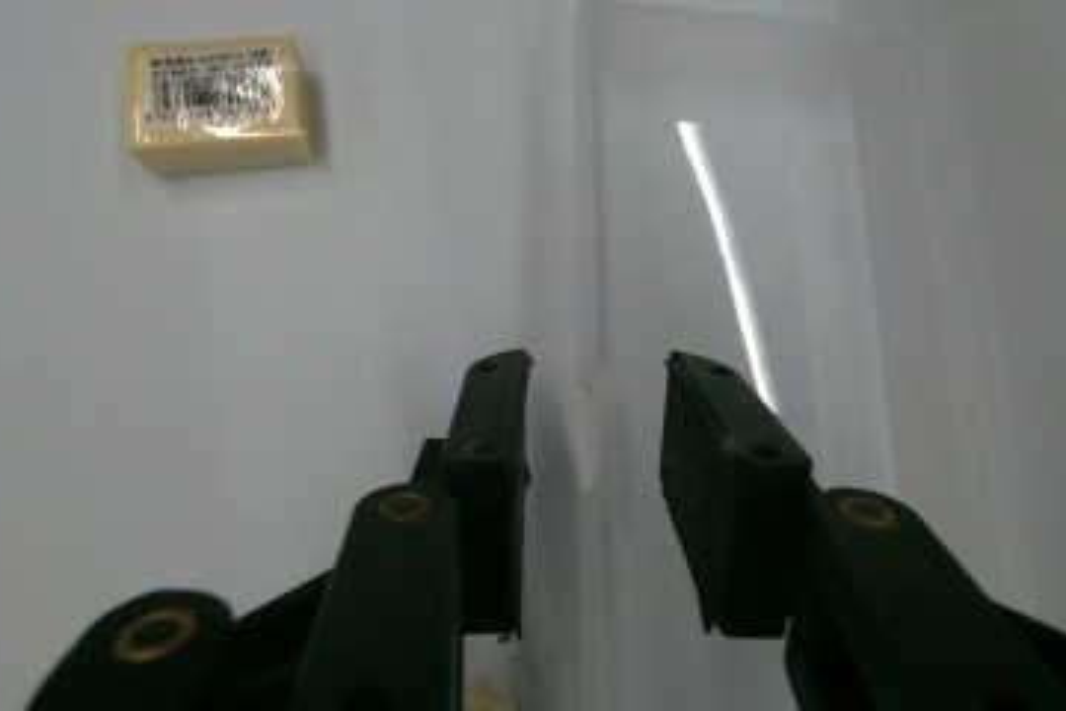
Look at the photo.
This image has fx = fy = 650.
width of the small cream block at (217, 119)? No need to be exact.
3 cm, roughly.
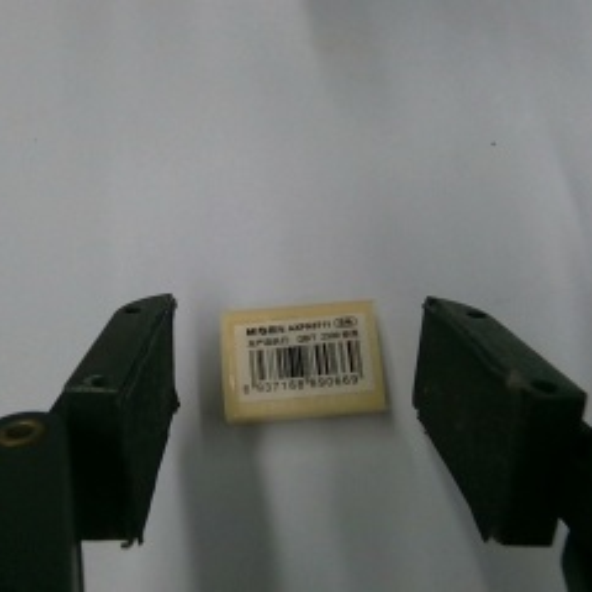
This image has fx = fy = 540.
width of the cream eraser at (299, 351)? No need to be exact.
2 cm, roughly.
